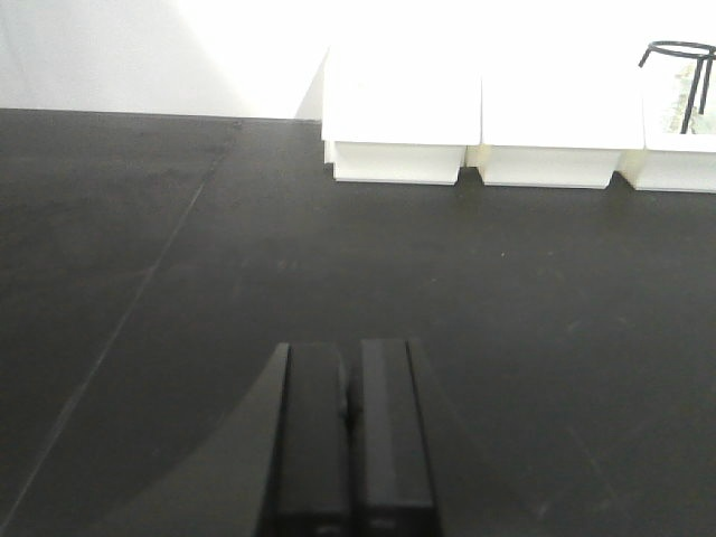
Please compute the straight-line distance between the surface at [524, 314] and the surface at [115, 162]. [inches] I'd say 18.3 inches.
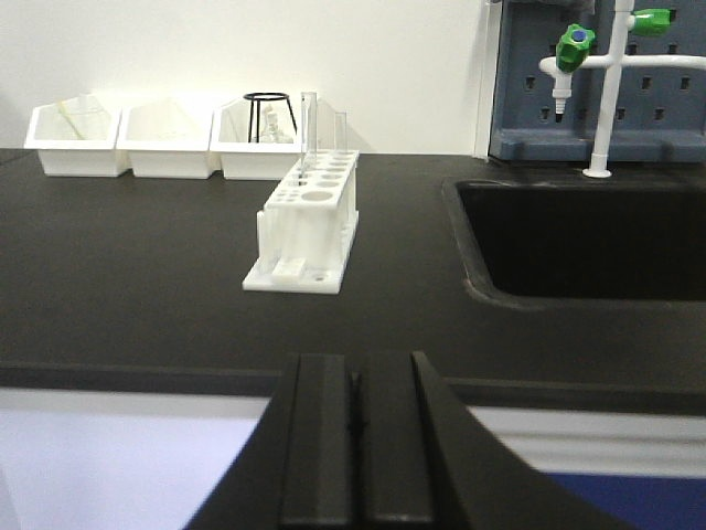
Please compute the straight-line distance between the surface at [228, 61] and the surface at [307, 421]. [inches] I'd say 43.0 inches.
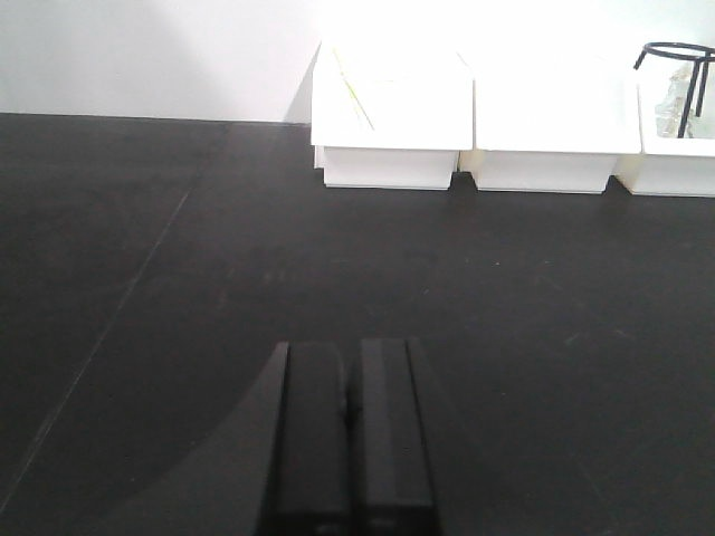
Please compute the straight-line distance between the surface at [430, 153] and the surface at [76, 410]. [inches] I'd say 14.9 inches.
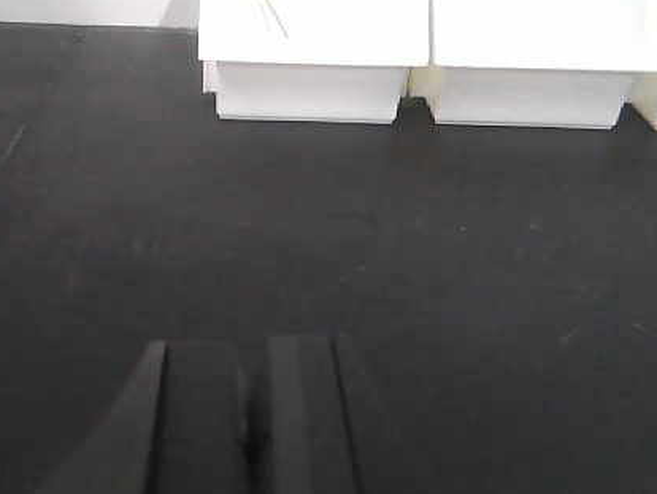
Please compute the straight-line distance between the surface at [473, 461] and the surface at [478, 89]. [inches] I'd say 12.4 inches.
